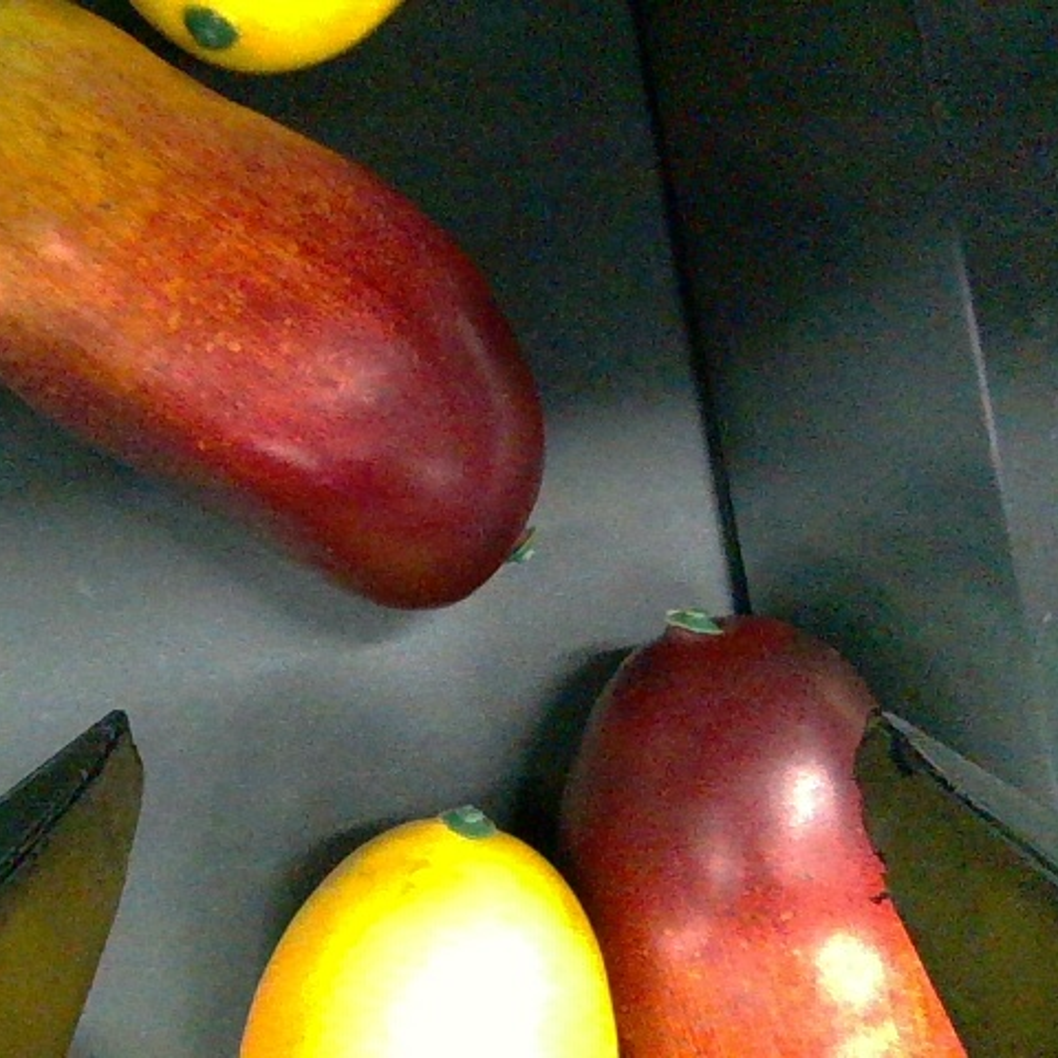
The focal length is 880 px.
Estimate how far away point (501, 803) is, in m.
0.174
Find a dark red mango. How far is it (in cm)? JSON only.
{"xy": [737, 840], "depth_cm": 13.0}
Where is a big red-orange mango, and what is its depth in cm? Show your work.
Location: (232, 307)
Edges: (123, 456), (306, 139)
Size in pixels = √((306 - 123)² + (456 - 139)²) = 366 px
Real size ≈ 5.4 cm
Distance from the camera = focal length · real size / size in pixels = 880 · 5.4 / 366 = 13.0 cm
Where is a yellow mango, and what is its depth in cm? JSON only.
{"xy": [439, 951], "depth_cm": 12.1}
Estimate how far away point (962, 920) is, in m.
0.078
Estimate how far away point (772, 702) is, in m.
0.138
